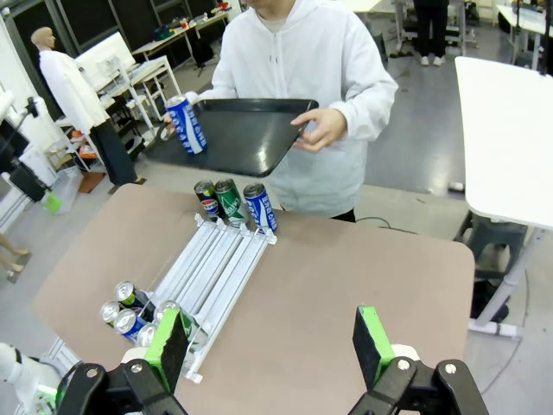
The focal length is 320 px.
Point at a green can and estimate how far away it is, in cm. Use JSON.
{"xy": [227, 192], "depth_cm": 73.2}
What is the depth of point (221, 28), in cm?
513.7
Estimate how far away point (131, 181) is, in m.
2.52
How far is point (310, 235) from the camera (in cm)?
74.1
